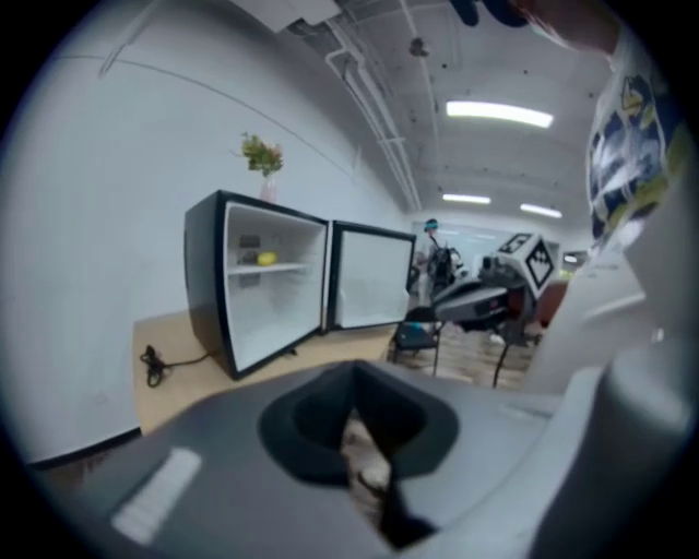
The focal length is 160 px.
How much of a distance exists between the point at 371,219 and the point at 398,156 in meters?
1.162

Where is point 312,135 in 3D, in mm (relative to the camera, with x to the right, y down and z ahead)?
(-375, -1450, 1324)

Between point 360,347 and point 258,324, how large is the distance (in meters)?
0.424

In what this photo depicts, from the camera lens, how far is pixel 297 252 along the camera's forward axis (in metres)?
0.675

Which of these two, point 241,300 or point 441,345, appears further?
point 441,345

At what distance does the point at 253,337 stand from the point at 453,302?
1.951ft

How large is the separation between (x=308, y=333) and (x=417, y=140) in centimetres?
388.5

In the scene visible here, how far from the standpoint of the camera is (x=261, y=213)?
38.2cm

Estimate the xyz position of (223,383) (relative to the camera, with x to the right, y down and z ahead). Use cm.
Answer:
(-35.0, 28.8, 34.2)

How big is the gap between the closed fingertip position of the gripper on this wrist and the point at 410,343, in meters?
1.389

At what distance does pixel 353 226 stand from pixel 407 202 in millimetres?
4908

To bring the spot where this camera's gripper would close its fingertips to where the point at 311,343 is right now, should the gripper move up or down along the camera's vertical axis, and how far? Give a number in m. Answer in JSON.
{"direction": "down", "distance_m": 0.203}

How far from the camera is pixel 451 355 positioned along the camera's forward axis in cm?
174.8

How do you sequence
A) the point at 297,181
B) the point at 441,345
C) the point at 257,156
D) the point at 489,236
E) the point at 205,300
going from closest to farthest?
the point at 205,300 < the point at 257,156 < the point at 297,181 < the point at 441,345 < the point at 489,236

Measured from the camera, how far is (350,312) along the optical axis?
0.693 m

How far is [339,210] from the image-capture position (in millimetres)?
1916

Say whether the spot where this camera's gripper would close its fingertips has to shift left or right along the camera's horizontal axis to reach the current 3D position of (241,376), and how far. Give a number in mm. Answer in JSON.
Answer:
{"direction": "left", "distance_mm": 302}

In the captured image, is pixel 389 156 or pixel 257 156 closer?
pixel 257 156

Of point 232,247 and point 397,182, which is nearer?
point 232,247

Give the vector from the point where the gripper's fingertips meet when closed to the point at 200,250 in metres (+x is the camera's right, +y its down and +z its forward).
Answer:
(-0.379, -0.126, 0.213)

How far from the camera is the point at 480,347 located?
189.5cm

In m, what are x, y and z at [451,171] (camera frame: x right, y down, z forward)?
(2.685, -2.864, 3.499)

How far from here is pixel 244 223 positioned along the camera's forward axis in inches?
19.95

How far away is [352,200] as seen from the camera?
215.8 centimetres

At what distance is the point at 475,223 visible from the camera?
3.682 metres

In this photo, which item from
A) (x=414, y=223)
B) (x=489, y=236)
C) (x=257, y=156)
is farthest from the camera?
(x=414, y=223)

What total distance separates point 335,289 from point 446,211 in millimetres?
4831
